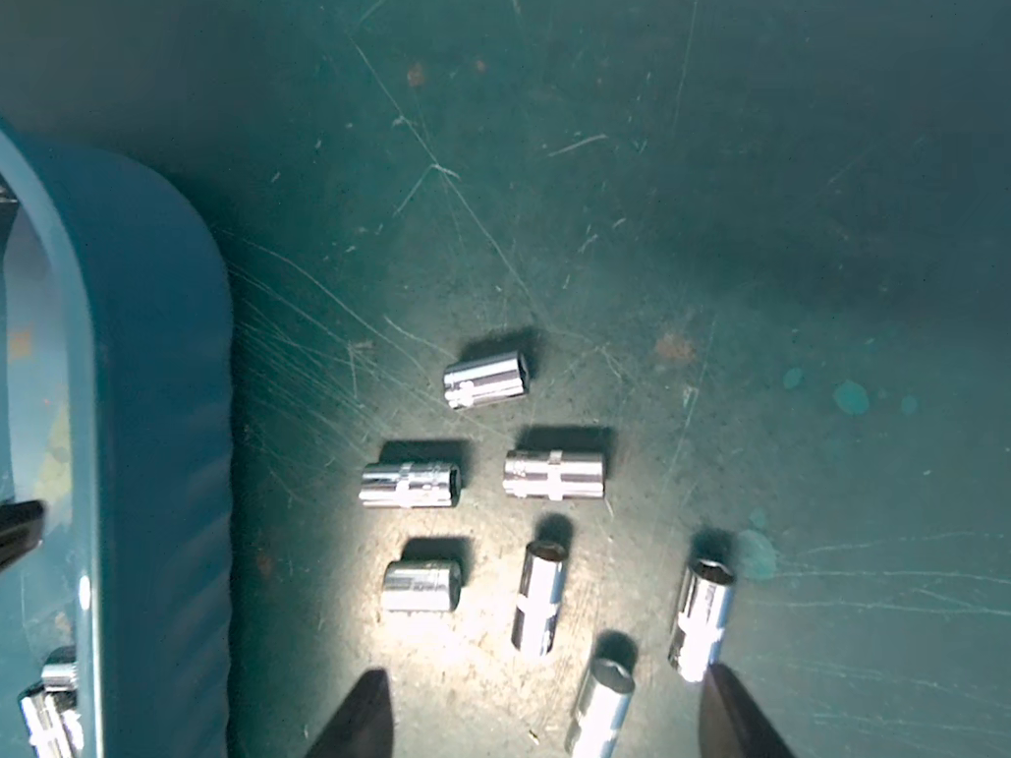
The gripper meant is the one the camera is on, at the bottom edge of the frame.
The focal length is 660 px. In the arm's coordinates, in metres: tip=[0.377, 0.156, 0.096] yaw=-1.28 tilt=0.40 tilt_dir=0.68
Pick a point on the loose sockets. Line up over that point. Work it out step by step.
Loose sockets: pixel (555, 476)
Going straight down, the gripper lands at: (583, 523)
Gap right in the image ~ -0.007 m
Gap up in the image ~ 0.015 m
Image right, in the arm's axes = (cos(yaw), sin(yaw)) = (cos(-1.28), sin(-1.28)) = (0.287, -0.958)
Image up, in the arm's axes = (-sin(yaw), cos(yaw)) = (0.958, 0.287)
Move = gap right * image right + gap up * image up = -0.007 * (0.287, -0.958) + 0.015 * (0.958, 0.287) = (0.012, 0.011) m
Target = tip + move = (0.377, 0.156) + (0.012, 0.011) = (0.389, 0.167) m
Distance to move = sqrt(0.012**2 + 0.011**2) = 0.016 m
Lined up to begin with (within 0.02 m)? 0.016 < 0.02, so yes
